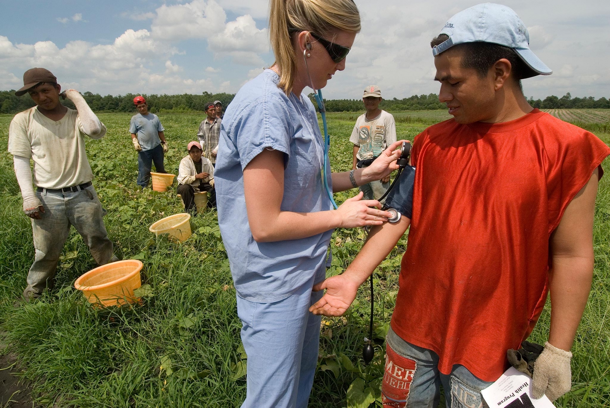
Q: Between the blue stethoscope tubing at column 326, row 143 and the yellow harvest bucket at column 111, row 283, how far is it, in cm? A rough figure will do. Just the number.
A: 158
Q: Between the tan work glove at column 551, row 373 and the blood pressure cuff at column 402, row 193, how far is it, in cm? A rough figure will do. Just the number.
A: 57
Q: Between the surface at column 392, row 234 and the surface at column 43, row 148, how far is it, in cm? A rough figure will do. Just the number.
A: 226
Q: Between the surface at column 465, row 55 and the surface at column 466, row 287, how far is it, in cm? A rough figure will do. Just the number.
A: 56
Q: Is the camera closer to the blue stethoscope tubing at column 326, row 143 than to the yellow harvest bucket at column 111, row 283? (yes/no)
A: yes
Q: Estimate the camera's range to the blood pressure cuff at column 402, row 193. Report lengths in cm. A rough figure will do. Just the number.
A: 119
